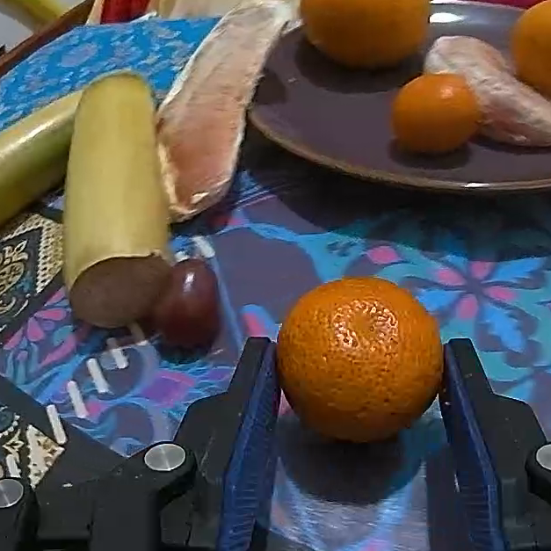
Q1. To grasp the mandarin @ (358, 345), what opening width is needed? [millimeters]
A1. 35mm

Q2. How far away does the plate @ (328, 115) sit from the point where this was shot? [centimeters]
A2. 23.8cm

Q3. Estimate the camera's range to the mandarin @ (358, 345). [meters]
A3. 0.107m

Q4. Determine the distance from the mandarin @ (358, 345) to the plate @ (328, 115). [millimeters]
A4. 151mm

